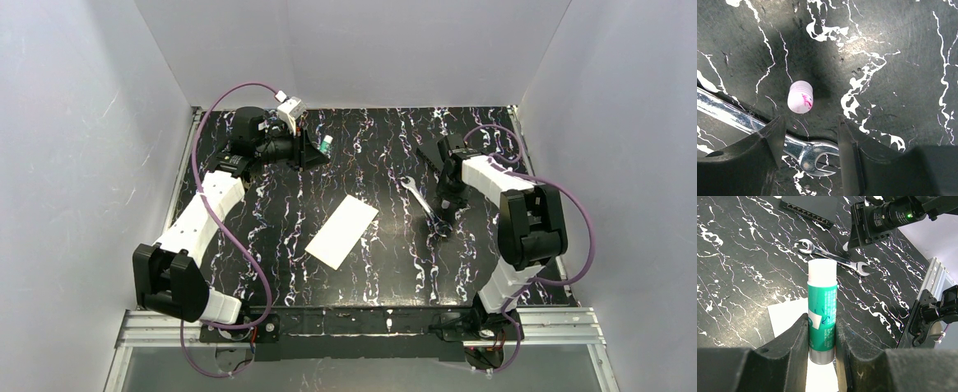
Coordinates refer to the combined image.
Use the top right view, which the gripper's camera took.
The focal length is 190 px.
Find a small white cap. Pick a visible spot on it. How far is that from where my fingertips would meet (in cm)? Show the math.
Where the fingertips would meet: at (810, 120), depth ≈ 14.9 cm
Small white cap: at (800, 97), depth ≈ 14.7 cm
Forward = object depth - fingertip depth = 14.7 - 14.9 = -0.2 cm
Right of the fingertips ≈ -0.8 cm
Down from the fingertips ≈ -1.8 cm
Straight-line distance = √(forward² + right² + down²) = √((-0.2)² + (-0.8)² + (-1.8)²) = 2.0 cm
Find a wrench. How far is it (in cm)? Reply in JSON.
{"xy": [722, 108], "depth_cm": 16.3}
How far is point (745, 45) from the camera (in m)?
0.144
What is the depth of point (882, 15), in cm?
14.0
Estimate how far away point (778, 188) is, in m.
0.229
